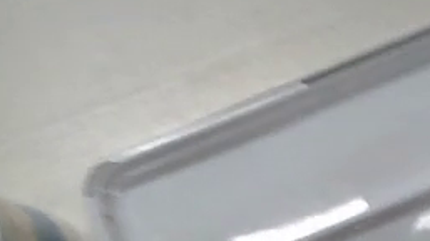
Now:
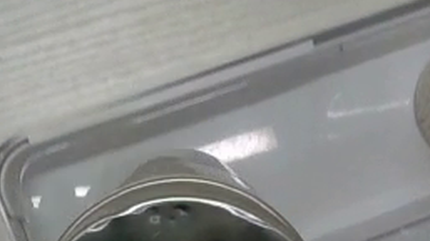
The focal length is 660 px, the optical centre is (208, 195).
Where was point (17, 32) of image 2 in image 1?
[105, 96]
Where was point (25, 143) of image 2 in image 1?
[111, 163]
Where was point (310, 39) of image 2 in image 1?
[300, 82]
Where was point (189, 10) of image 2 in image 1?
[224, 71]
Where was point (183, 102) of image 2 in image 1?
[220, 134]
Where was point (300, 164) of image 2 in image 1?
[310, 174]
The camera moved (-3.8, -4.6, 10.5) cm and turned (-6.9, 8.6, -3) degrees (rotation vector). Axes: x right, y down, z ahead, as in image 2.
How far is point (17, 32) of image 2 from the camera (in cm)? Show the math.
In image 1: (105, 96)
Lens distortion: small
Corrected for the turn = (105, 96) rotated by (6.9, -8.6, 3) degrees = (4, -1)
Parallax in y = -1 - 32 = -33 px
Pixels from centre = -1 - 195 = -196 px
Depth = (focal length * move down - pixels from centre * move ahead) / parallax = (660 * (-4.6) - (-196) * 10.5) / (-33) = (-3036 - (-2058)) / (-33) = -978 / (-33) = 29.6 cm
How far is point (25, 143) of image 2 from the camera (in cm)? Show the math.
In image 1: (111, 163)
Lens distortion: small
Corrected for the turn = (111, 163) rotated by (6.9, -8.6, 3) degrees = (9, 72)
Parallax in y = 72 - 143 = -71 px
Pixels from centre = 72 - 195 = -123 px
Depth = (focal length * move down - pixels from centre * move ahead) / parallax = (660 * (-4.6) - (-123) * 10.5) / (-71) = (-3036 - (-1291.5)) / (-71) = -1744.5 / (-71) = 24.6 cm
